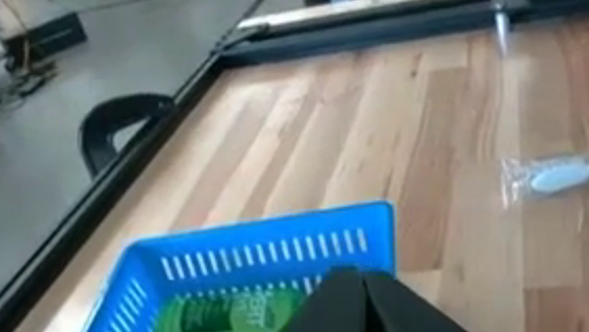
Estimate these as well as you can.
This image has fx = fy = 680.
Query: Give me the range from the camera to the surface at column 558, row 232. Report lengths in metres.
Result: Roughly 0.388 metres.
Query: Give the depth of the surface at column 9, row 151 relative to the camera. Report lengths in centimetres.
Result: Roughly 331.7 centimetres.
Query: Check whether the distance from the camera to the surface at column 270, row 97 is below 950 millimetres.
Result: Yep.
